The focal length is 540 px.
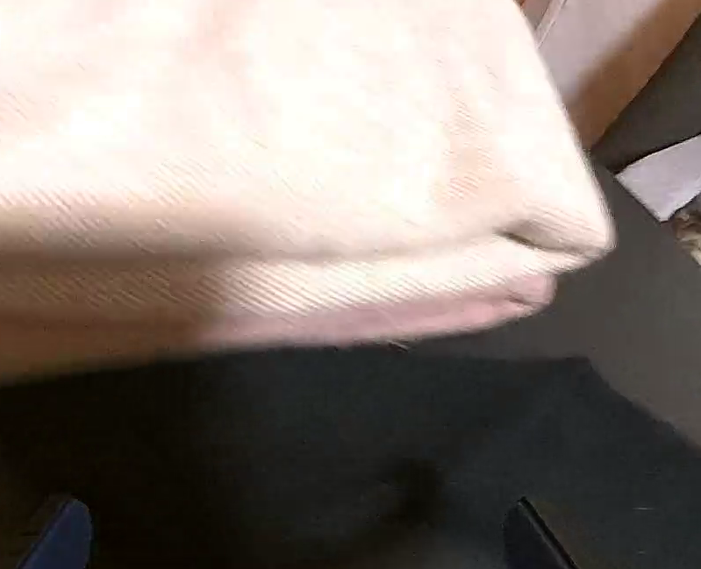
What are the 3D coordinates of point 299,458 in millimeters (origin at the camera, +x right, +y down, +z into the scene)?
(-14, 50, 149)

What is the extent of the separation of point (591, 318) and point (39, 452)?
0.777 feet

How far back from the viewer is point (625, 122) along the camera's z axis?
3.107 ft

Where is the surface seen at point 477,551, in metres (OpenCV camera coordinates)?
(0.040, 0.079, 0.145)

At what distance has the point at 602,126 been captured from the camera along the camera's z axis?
1.17 m

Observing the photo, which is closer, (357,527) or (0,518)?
(0,518)

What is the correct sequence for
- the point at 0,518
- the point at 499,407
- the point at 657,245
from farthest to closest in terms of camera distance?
1. the point at 657,245
2. the point at 499,407
3. the point at 0,518

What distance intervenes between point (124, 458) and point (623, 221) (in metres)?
0.34

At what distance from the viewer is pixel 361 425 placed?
0.16m

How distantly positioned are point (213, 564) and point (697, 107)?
1.06 meters

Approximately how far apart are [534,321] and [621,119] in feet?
3.09

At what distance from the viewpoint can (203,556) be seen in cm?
12.0

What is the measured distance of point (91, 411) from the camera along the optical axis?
135mm

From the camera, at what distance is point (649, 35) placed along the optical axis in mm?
989

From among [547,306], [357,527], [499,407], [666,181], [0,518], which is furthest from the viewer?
[666,181]

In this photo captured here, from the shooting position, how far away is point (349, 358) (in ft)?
0.59

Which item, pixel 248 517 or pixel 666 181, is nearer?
pixel 248 517

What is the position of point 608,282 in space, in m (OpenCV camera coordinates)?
(0.142, -0.004, 0.274)

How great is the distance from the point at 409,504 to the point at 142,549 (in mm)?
77

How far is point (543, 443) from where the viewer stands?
0.18m

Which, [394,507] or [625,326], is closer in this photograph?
[394,507]

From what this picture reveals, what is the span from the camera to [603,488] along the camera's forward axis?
17.8 centimetres

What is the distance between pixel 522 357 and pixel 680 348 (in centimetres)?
12.9
